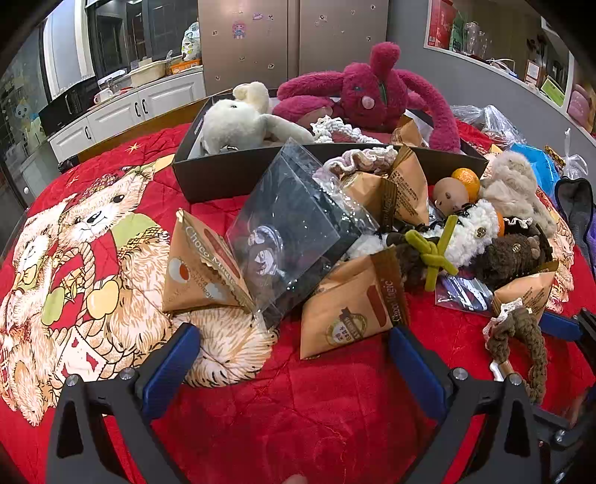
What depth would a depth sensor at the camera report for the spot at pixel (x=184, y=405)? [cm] 8.5 centimetres.
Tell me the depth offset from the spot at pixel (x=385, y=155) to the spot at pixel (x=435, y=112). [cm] 7.4 centimetres.
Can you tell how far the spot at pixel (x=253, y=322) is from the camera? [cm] 11.4 centimetres.
